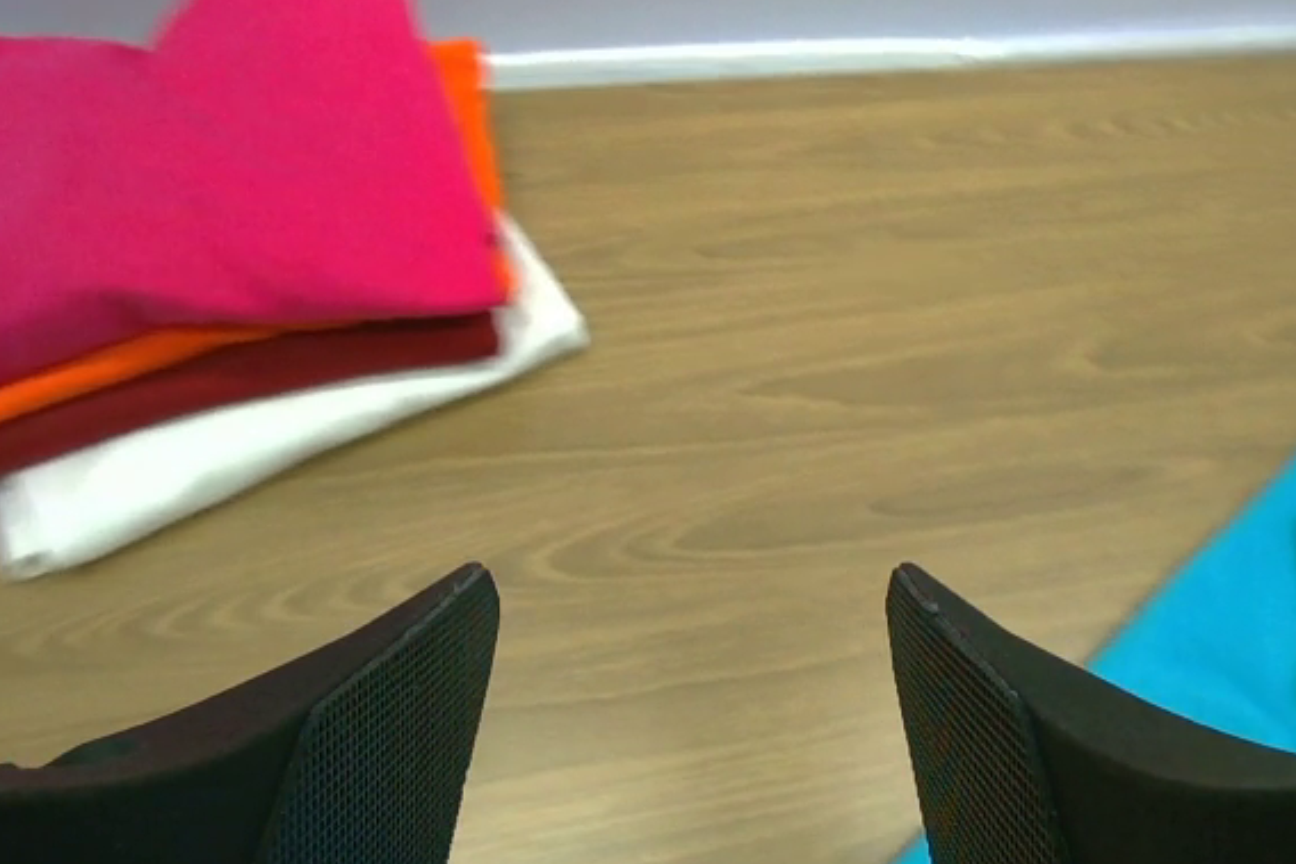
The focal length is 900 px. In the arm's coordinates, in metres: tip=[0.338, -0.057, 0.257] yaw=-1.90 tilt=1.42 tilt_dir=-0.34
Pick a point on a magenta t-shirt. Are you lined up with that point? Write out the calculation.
Magenta t-shirt: at (220, 142)
Going straight down, the gripper lands at: (662, 826)
Offset right in the picture ≈ -0.197 m
Offset up in the picture ≈ 0.250 m
Picture right, in the arm's axes = (cos(yaw), sin(yaw)) = (cos(-1.90), sin(-1.90)) = (-0.323, -0.946)
Picture up, in the arm's axes = (-sin(yaw), cos(yaw)) = (0.946, -0.323)
Move = offset right * picture right + offset up * picture up = -0.197 * (-0.323, -0.946) + 0.250 * (0.946, -0.323) = (0.300, 0.106) m
Goal = tip + move = (0.338, -0.057) + (0.300, 0.106) = (0.638, 0.049) m
Length of the move = sqrt(0.300^2 + 0.106^2) = 0.318 m
Lined up (within 0.02 m)? 0.318 >= 0.02, so no
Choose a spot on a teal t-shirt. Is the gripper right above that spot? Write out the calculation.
Teal t-shirt: at (1267, 669)
Going straight down, the gripper lands at: (662, 826)
Offset right in the picture ≈ 0.269 m
Offset up in the picture ≈ 0.069 m
Picture right, in the arm's axes = (cos(yaw), sin(yaw)) = (cos(-1.90), sin(-1.90)) = (-0.323, -0.946)
Picture up, in the arm's axes = (-sin(yaw), cos(yaw)) = (0.946, -0.323)
Move = offset right * picture right + offset up * picture up = 0.269 * (-0.323, -0.946) + 0.069 * (0.946, -0.323) = (-0.022, -0.277) m
Goal = tip + move = (0.338, -0.057) + (-0.022, -0.277) = (0.316, -0.334) m
Length of the move = sqrt((-0.022)^2 + (-0.277)^2) = 0.278 m
Lined up (within 0.02 m)? 0.278 >= 0.02, so no
